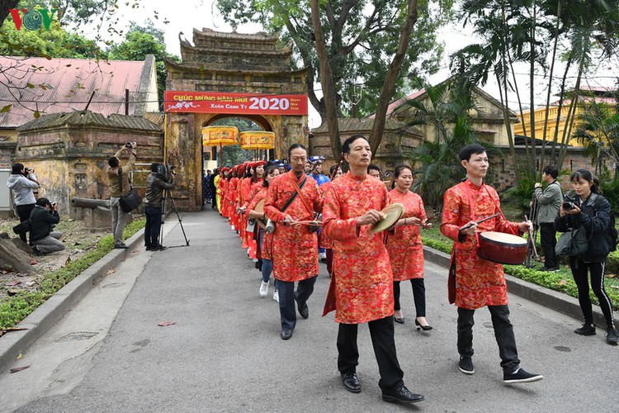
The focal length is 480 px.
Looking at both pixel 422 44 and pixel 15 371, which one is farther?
pixel 422 44

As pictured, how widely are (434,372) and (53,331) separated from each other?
12.0ft

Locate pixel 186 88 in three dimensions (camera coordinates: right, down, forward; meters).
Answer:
(-4.91, -4.68, 19.11)

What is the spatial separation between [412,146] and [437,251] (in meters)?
11.1

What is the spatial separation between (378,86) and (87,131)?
13.7m

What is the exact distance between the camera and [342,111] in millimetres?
27172

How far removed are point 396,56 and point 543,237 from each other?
14.9 ft

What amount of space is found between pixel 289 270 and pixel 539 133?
23.5 metres

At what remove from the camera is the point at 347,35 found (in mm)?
23766

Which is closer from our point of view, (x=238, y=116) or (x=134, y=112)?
(x=238, y=116)

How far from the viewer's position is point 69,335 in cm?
461

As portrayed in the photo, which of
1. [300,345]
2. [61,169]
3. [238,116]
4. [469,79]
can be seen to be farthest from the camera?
[238,116]

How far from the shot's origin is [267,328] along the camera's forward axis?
4.68 m

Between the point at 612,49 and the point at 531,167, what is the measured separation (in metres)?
6.04

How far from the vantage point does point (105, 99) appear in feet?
81.5

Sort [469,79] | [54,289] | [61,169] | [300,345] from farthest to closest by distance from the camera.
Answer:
1. [61,169]
2. [469,79]
3. [54,289]
4. [300,345]

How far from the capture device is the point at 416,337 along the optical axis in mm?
4375

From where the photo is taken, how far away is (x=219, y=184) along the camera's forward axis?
1705 centimetres

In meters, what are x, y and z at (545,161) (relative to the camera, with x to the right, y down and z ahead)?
(8.98, -1.71, 18.23)

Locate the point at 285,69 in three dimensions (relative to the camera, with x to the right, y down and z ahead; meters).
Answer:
(-0.97, -5.65, 19.86)

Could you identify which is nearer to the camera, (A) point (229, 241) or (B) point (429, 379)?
(B) point (429, 379)

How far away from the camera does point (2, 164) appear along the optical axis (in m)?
18.9

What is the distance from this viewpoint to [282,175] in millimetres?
4539
